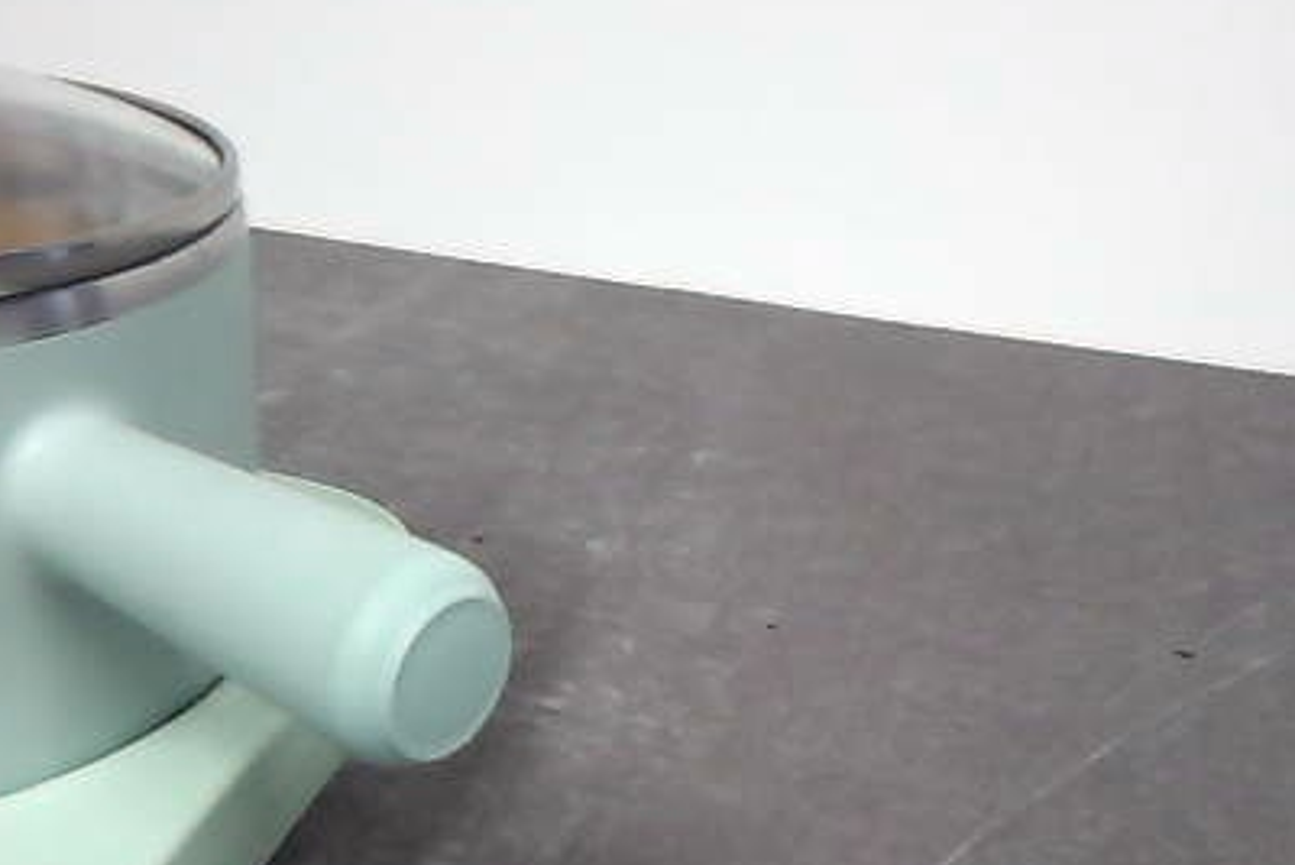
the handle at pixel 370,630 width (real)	2.9 cm.
